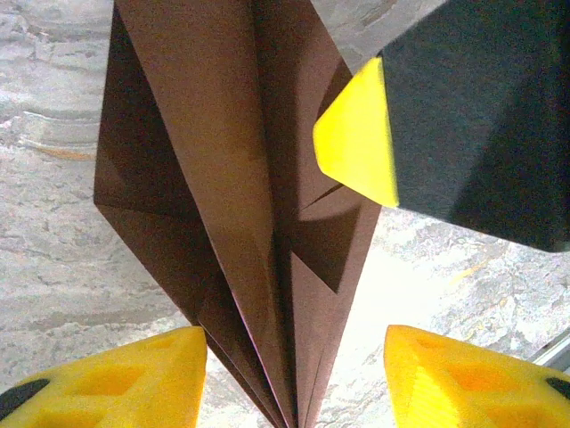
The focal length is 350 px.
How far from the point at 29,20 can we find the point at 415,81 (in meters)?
0.121

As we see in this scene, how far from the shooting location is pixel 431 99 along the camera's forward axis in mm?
68

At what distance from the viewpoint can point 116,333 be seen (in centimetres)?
12.4

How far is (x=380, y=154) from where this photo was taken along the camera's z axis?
0.083m

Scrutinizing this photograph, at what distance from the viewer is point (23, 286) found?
0.375 ft

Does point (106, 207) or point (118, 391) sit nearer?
point (118, 391)

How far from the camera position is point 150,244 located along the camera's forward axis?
0.383 ft

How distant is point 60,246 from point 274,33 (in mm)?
101

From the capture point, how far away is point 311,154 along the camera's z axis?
0.113m

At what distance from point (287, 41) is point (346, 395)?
14.6cm

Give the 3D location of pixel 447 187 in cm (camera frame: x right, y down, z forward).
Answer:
(3.3, -0.6, 7.2)

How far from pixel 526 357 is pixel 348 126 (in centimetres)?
18.4

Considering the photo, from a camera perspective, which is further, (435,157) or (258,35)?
(258,35)

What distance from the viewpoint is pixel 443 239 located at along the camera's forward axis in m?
0.168

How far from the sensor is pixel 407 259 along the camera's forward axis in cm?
16.2

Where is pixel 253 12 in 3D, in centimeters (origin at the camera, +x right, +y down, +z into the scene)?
(-1.2, -6.7, 11.6)

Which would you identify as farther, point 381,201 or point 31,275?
point 31,275

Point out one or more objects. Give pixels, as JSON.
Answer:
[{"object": "paper plane", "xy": [232, 178]}]
